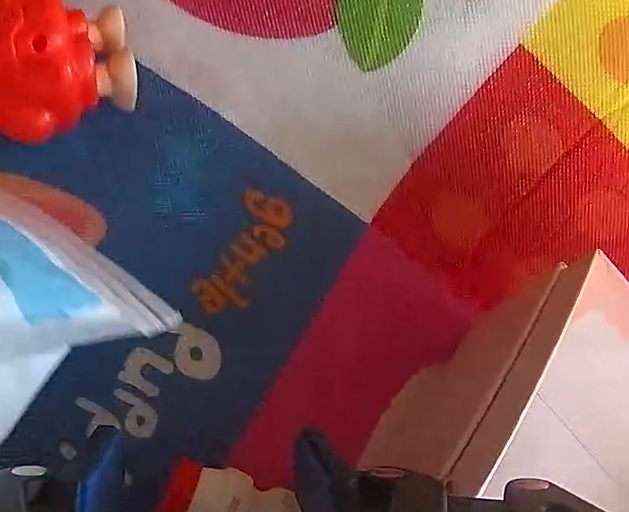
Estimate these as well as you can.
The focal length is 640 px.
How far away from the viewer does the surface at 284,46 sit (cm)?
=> 23.6 centimetres.
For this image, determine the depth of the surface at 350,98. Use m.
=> 0.241 metres.
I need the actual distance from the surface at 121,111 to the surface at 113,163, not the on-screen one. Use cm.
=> 2.3 centimetres.
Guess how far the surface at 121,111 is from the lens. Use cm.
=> 22.4 centimetres.
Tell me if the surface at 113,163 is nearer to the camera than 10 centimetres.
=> No.
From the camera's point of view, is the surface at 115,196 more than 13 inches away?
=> No.
